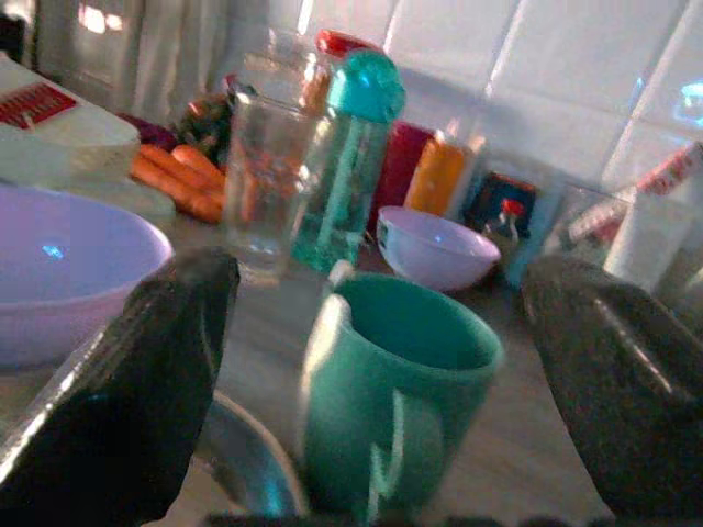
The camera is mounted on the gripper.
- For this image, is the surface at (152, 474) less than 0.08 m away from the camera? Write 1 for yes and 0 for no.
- 1
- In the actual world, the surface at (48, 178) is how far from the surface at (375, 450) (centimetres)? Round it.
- I'd say 37 cm.
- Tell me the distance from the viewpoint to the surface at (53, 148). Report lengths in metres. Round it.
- Approximately 0.37 m.
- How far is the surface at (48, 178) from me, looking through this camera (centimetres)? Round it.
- 38 cm.
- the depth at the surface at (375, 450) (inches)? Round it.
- I'd estimate 7 in.
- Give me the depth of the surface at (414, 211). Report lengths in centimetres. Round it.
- The camera is 55 cm from the surface at (414, 211).
